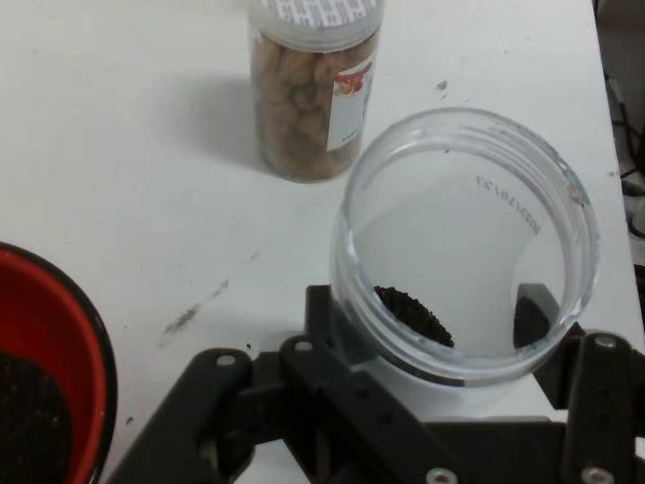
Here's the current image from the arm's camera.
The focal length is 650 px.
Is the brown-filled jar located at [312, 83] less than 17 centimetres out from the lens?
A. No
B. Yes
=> A. No
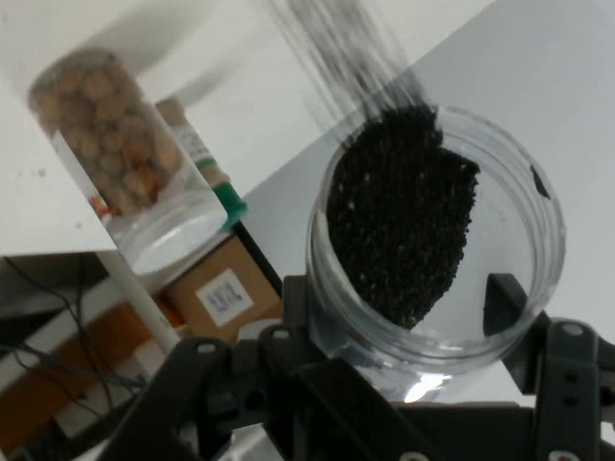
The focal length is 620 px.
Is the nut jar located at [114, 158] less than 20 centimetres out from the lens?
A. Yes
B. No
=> B. No
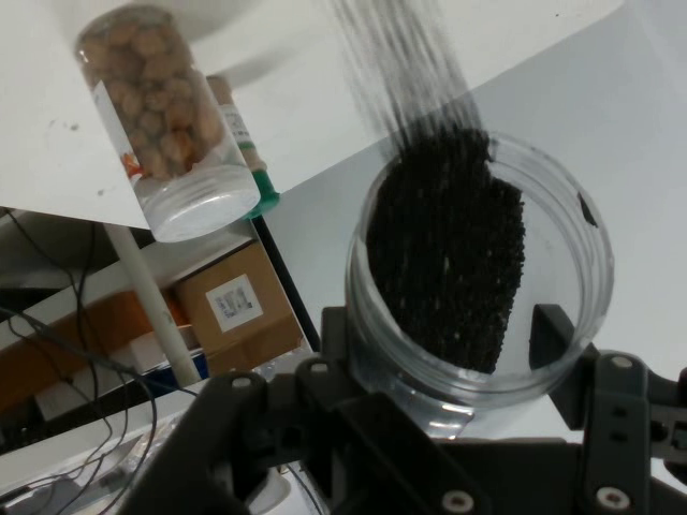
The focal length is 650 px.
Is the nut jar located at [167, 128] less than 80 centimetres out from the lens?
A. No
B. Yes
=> B. Yes
